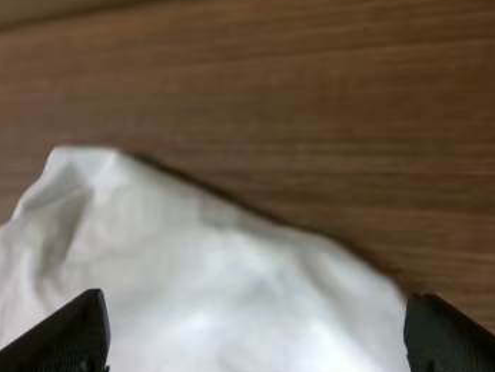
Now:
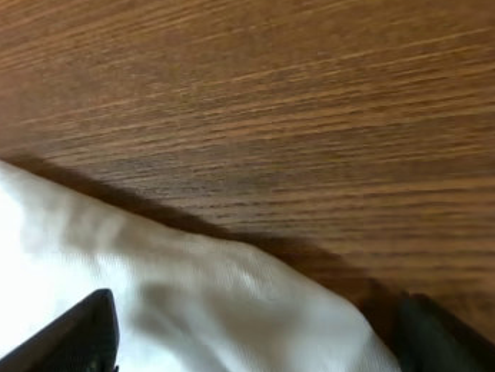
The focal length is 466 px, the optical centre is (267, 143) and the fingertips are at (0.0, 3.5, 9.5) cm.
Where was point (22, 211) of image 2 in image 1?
[157, 194]
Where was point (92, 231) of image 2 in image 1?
[217, 216]
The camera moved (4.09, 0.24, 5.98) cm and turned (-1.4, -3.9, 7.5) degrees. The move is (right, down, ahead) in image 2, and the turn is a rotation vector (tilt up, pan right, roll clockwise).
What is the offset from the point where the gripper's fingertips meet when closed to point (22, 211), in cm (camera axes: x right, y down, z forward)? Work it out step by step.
In image 1: (157, 194)
Lens distortion: small
With the camera's turn undone = (157, 194) rotated by (1.4, 3.9, -7.5) degrees = (197, 194)
Shift in x = 197 - 22 = 175 px
Pixels from centre = 197 - 267 = -70 px
Depth = (focal length · move right - pixels from centre · move ahead) / shift = (466 · 4.09 - (-70) · 5.98) / 175 = (1905.94 - (-418.6)) / 175 = 2324.54 / 175 = 13.3 cm
Right of the camera = (x - centre x) · depth / focal length = (22 - 267) · 13.3 / 466 = -7.0 cm
Down from the camera = (y - centre y) · depth / focal length = (211 - 143) · 13.3 / 466 = 1.9 cm
From the fingertips = (right, down, depth) - fingertips = (-7.0, 1.9, 13.3) - (0.0, 3.5, 9.5) = (-7.0, -1.6, 3.8) cm
If I closed now, would that point be between the fingertips? no
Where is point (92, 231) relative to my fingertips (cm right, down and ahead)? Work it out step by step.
In image 1: (217, 216)
Lens distortion: small
With the camera's turn undone = (217, 216) rotated by (1.4, 3.9, -7.5) degrees = (258, 208)
Shift in x = 258 - 92 = 166 px
Pixels from centre = 258 - 267 = -9 px
Depth = (focal length · move right - pixels from centre · move ahead) / shift = (466 · 4.09 - (-9) · 5.98) / 166 = (1905.94 - (-53.82)) / 166 = 1959.76 / 166 = 11.8 cm
Right of the camera = (x - centre x) · depth / focal length = (92 - 267) · 11.8 / 466 = -4.4 cm
Down from the camera = (y - centre y) · depth / focal length = (231 - 143) · 11.8 / 466 = 2.2 cm
From the fingertips = (right, down, depth) - fingertips = (-4.4, 2.2, 11.8) - (0.0, 3.5, 9.5) = (-4.4, -1.3, 2.3) cm
If I closed now, would that point be between the fingertips? no
